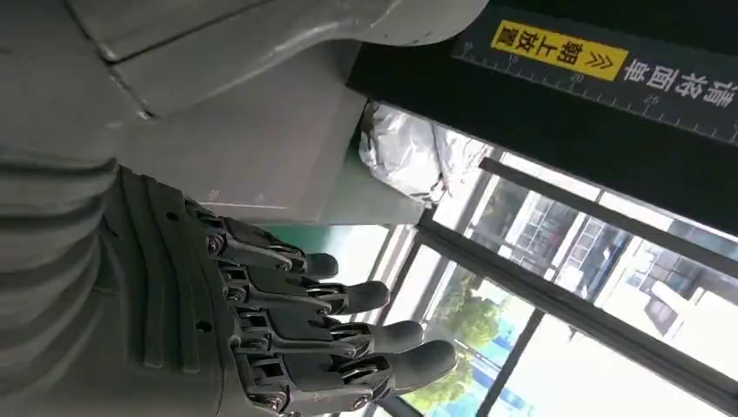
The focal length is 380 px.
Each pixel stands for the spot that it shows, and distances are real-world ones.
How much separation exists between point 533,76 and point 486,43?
4.7cm

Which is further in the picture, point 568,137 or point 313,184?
point 313,184

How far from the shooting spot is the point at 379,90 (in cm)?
34.5

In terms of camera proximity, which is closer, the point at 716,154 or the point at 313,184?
the point at 716,154

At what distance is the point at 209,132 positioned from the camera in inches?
10.22

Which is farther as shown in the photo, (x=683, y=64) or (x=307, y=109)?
(x=307, y=109)

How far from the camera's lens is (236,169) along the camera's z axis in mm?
295

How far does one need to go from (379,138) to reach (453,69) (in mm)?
137

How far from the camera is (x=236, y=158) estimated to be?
0.952 feet

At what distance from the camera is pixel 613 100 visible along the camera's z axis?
25.7 centimetres

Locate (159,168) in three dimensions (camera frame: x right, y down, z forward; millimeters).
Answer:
(-136, -27, 241)

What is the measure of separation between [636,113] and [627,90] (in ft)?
0.055

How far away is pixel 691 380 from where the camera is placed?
208.6 centimetres

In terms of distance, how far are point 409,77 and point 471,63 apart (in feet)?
0.178

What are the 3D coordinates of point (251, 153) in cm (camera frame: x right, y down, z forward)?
(-9.5, -4.6, 30.0)

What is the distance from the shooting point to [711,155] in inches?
9.15

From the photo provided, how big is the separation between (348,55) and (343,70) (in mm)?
15

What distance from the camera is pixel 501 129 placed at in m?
0.294

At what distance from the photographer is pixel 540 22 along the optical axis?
28.0 centimetres

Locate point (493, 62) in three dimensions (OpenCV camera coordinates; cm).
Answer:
(9.7, -11.7, 29.5)
